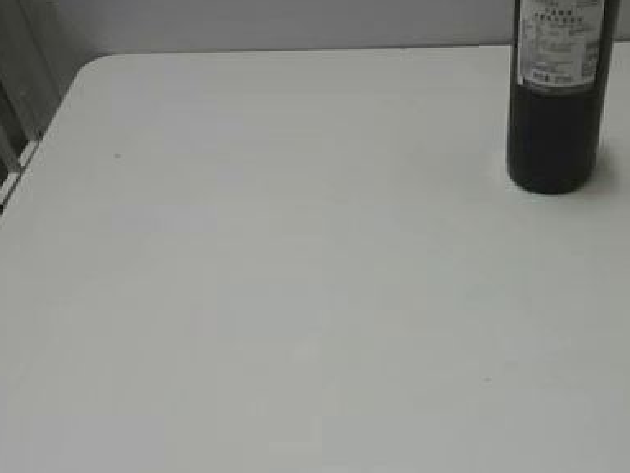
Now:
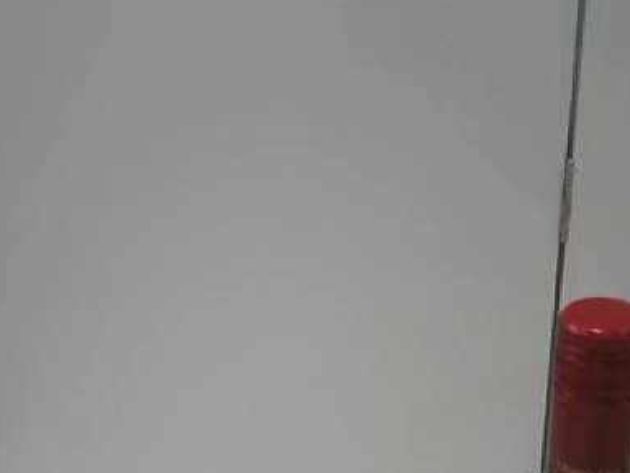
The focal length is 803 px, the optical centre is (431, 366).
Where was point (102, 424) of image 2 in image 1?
out of view
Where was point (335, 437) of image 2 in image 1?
out of view
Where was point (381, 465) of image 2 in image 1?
out of view
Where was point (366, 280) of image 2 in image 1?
out of view
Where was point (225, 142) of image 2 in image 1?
out of view
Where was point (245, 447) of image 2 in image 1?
out of view
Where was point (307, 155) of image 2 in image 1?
out of view
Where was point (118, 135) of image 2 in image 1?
out of view
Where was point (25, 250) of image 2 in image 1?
out of view
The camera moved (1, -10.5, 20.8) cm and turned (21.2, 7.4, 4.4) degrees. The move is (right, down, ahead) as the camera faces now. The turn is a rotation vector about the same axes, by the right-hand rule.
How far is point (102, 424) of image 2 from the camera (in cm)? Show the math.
In image 1: out of view, so can't triangulate
Estimated depth: about 42.5 cm
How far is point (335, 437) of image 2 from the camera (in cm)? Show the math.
In image 1: out of view, so can't triangulate
Estimated depth: about 44.3 cm
